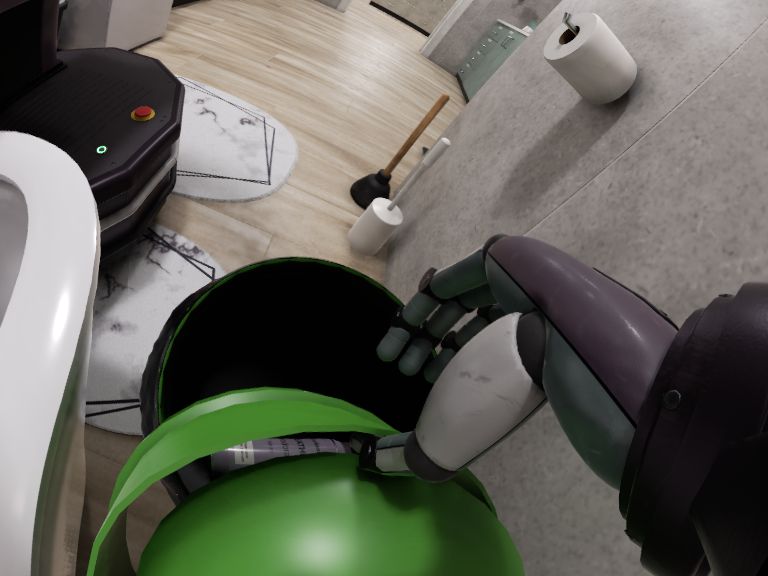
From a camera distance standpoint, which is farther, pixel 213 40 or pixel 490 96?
pixel 213 40

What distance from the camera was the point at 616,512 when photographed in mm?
188

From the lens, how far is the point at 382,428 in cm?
14.4

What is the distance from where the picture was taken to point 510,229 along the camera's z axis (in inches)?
19.26

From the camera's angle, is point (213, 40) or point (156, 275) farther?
point (213, 40)

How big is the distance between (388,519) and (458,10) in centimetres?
378.0

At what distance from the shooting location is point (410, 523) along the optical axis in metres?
0.124

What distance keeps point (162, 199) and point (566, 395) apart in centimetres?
71.2

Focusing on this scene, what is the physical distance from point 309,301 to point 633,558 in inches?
16.15

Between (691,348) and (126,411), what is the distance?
2.128ft

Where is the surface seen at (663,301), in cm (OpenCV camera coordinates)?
(26.8, 1.3, 23.1)

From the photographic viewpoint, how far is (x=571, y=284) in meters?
0.074

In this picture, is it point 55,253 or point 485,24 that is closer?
point 55,253

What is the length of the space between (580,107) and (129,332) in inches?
34.77

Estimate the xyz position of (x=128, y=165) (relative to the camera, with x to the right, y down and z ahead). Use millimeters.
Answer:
(-390, -187, 364)

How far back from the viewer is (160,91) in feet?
1.515

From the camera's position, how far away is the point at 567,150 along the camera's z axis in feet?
1.368

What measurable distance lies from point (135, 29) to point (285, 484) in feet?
5.173

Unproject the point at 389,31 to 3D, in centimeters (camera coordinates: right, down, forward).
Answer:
(6.3, -293.7, 292.1)

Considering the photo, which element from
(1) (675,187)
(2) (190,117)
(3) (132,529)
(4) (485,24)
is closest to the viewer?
(1) (675,187)

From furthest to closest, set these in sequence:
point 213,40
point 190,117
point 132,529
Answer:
point 213,40
point 190,117
point 132,529

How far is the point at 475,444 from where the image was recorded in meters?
0.084

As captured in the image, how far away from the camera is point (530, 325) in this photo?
0.078 metres
